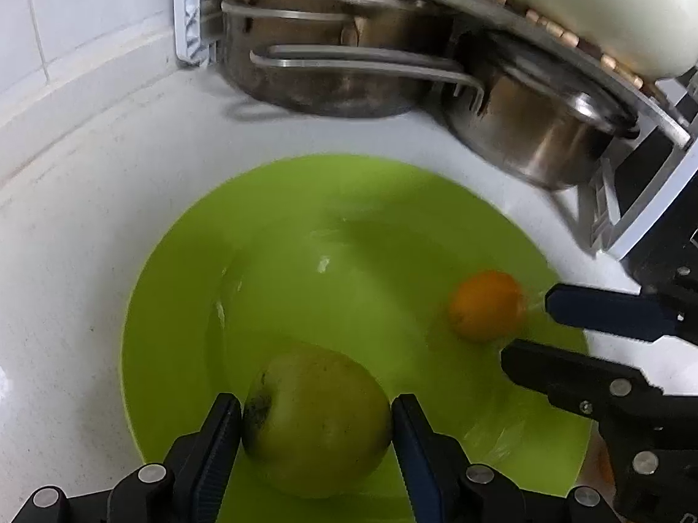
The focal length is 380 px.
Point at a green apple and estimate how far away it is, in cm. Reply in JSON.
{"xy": [321, 424], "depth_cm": 9.6}
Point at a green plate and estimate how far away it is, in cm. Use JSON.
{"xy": [173, 320], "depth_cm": 14.8}
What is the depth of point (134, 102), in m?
0.259
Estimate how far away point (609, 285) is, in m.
0.216
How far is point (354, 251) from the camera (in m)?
0.191
